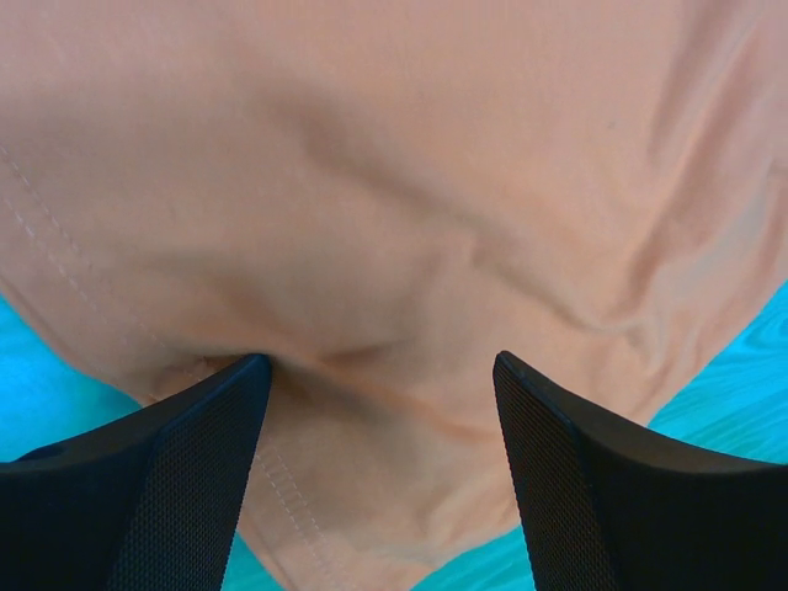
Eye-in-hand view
What is the projected distance from the fingertips to the cloth @ 378,196 along the approach direction (inches)? Number only.
1.7

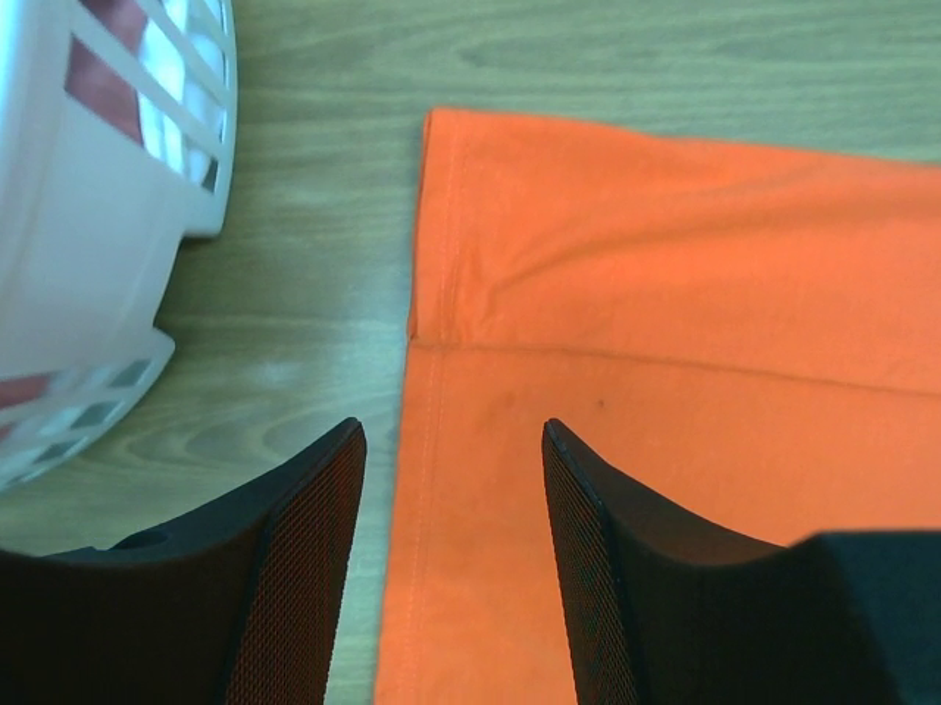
What is the projected distance from the fingertips to the cloth @ 721,307 along the approach direction (inches)? Number only.
3.9

